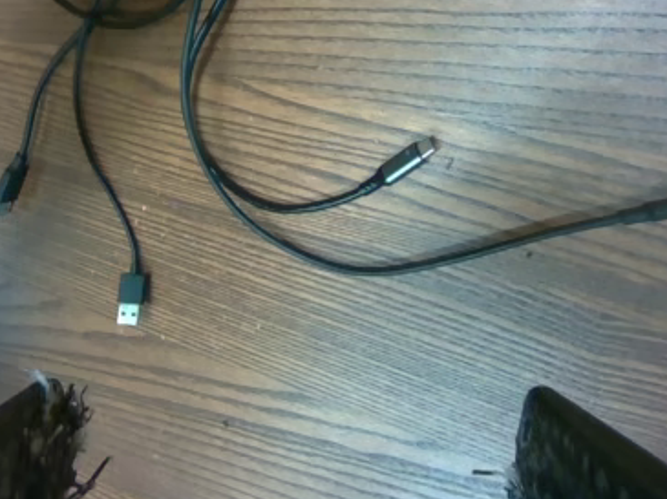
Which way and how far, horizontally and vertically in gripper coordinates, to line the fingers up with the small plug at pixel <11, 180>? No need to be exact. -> Left 20 centimetres, down 8 centimetres
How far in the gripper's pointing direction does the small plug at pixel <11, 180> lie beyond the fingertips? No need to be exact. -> 29 centimetres
